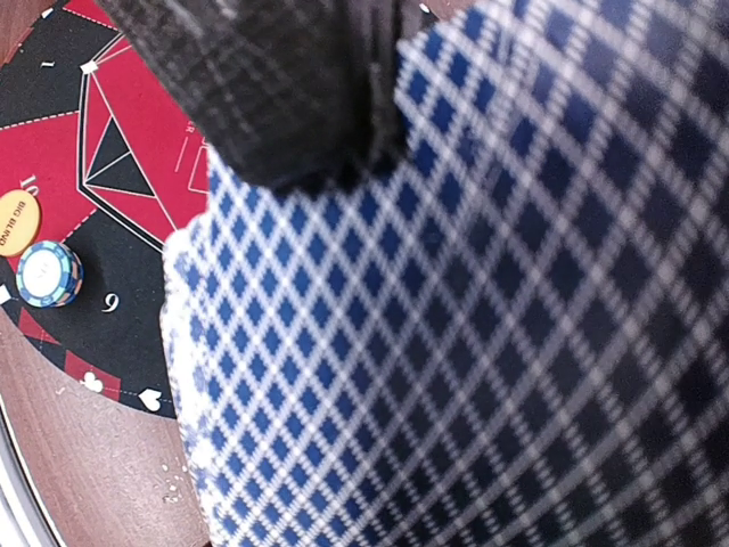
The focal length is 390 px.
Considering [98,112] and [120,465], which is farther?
[98,112]

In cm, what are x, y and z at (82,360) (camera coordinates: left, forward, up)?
(18.4, 19.6, -5.8)

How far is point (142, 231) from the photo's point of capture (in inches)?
8.94

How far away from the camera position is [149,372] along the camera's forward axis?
0.695 ft

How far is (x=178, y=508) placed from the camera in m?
0.199

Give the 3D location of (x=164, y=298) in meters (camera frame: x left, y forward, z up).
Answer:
(0.132, 0.225, -0.018)

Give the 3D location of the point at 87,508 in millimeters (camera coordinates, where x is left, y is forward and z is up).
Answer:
(189, 175, -159)

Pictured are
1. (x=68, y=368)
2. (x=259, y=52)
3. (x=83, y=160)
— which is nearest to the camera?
(x=259, y=52)

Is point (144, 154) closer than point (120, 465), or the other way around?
point (120, 465)

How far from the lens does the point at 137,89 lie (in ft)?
0.791

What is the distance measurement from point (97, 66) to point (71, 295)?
19.0 centimetres

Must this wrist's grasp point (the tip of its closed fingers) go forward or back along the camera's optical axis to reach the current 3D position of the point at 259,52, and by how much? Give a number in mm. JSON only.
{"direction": "back", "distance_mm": 64}

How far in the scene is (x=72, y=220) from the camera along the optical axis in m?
0.209

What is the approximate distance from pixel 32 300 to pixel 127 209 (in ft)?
0.294

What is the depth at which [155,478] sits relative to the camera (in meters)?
0.199

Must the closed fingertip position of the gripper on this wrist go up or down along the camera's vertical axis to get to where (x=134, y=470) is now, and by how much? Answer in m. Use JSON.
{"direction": "down", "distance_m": 0.075}

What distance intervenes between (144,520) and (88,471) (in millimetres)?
49

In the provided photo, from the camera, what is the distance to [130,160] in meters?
0.231

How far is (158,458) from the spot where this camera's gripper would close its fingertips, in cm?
18.9

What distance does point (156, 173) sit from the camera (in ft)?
0.777

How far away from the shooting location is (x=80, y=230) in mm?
211

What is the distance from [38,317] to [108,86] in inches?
7.17

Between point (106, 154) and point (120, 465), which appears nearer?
point (120, 465)

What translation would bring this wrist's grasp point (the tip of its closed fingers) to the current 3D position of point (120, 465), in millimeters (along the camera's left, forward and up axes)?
(164, 101, -72)

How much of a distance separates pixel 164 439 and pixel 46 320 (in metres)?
0.112

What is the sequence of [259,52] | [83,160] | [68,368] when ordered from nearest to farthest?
[259,52] → [68,368] → [83,160]

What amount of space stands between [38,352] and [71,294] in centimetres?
5.2
